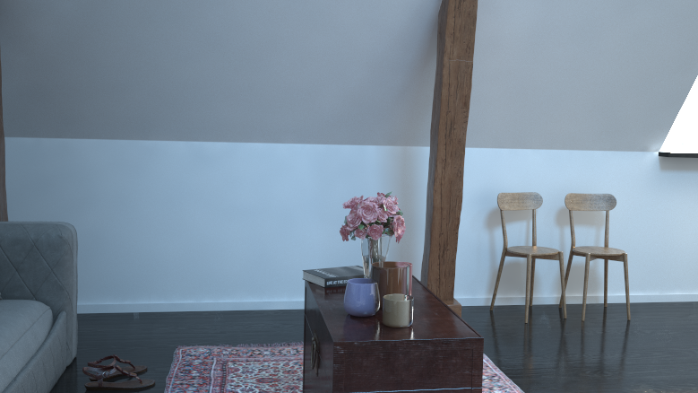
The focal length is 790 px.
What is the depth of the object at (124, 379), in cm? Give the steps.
Endpoints: (86, 383), (155, 384)
True span ≈ 27.7 cm
Apparent span = sqrt((155 - 86)^2 + (384 - 383)^2) = 69 px
Depth = focal length * true span / apparent span = 790 * 27.7 / 69 = 317.1 cm
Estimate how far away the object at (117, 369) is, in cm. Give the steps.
Endpoints: (82, 368), (147, 368)
True span ≈ 26.9 cm
Apparent span = 147 - 82 = 65 px
Depth = focal length * true span / apparent span = 790 * 26.9 / 65 = 326.9 cm
